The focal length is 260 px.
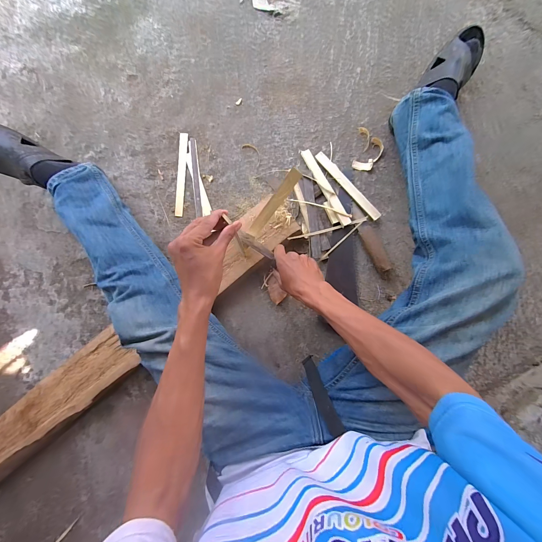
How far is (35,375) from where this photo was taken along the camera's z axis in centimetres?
70.9

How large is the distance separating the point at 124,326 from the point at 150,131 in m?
0.544

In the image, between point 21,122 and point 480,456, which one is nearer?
point 480,456

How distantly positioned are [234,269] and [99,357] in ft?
1.303

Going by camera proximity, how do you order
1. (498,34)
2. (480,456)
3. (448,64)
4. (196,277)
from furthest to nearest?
(498,34), (448,64), (196,277), (480,456)

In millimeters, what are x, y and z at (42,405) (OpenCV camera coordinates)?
(-549, 324, 643)

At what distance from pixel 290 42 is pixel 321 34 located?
8.4cm

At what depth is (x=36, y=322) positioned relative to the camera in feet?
2.369

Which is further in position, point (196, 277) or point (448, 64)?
point (448, 64)

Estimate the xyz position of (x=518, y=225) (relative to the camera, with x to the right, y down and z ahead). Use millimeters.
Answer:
(618, -113, 614)

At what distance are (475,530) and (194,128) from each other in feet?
2.808

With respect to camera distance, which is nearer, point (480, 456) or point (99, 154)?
point (480, 456)

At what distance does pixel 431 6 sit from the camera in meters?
0.634

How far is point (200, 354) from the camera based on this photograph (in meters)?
0.358

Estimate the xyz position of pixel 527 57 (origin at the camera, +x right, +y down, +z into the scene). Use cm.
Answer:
(64.4, -53.6, 61.1)

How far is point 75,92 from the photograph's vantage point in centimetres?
73.0

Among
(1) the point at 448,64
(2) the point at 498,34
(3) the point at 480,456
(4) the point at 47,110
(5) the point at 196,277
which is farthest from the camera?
(4) the point at 47,110

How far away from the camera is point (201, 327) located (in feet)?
1.183

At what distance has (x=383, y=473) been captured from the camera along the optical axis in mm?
272

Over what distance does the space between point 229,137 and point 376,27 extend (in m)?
0.479

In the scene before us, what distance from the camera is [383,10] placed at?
649 millimetres

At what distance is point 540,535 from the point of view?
0.159 metres

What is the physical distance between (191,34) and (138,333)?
31.57 inches
